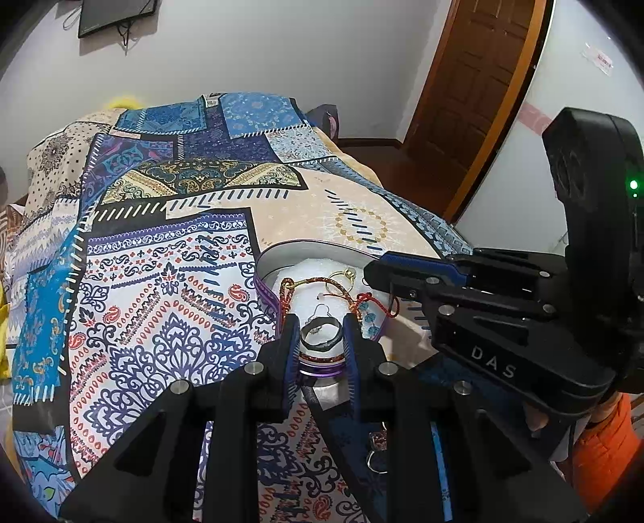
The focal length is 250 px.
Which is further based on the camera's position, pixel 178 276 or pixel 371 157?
pixel 371 157

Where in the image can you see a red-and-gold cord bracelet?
(310, 281)

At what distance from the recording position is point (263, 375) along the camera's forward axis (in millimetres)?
74

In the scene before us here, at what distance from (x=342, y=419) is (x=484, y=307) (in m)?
0.11

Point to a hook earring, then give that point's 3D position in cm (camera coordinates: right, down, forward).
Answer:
(322, 311), at (0.0, 3.4, 16.0)

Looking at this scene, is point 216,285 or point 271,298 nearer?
point 271,298

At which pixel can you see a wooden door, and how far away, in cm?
(483, 81), 107.0 cm

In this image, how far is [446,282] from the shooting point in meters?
0.11

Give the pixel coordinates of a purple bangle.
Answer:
(322, 371)

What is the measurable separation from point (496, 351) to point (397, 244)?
7.02 inches

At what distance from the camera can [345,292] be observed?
0.17m

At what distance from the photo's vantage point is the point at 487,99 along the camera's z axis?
1.11m

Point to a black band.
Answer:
(322,336)

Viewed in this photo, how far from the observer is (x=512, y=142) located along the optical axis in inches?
28.67

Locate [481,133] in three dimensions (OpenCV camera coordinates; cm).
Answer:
(107.7, -85.2, 125.9)

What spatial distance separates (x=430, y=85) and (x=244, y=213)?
2022 millimetres

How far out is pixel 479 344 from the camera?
7.0 centimetres

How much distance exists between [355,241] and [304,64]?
1409 millimetres

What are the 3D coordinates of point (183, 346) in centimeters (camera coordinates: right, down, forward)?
(-9.4, 5.8, 14.0)

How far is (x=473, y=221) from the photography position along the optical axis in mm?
1048

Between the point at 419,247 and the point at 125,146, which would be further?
the point at 125,146

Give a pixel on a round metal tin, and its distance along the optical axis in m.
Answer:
(322, 246), 0.187 m

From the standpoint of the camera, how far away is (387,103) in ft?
5.33
